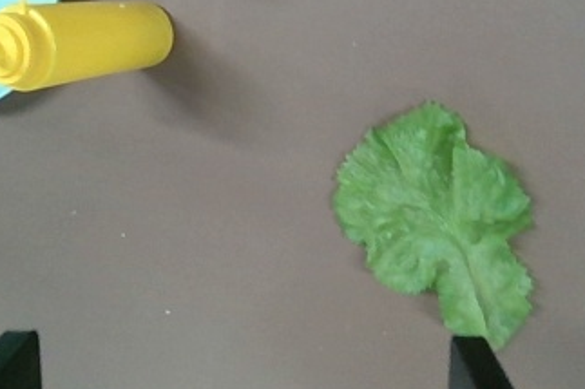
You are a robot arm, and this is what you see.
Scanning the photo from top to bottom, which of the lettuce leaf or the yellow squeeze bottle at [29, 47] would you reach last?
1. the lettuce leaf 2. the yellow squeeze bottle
1.
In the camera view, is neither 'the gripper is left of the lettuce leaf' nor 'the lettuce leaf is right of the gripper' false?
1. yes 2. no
1.
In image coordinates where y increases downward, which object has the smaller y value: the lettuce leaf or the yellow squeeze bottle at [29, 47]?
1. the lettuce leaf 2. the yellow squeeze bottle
2.
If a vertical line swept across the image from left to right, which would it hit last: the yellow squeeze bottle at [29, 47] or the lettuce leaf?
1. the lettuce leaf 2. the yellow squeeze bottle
1.
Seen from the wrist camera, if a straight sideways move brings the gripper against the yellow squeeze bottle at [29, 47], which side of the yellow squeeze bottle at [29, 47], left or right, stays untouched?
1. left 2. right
1.
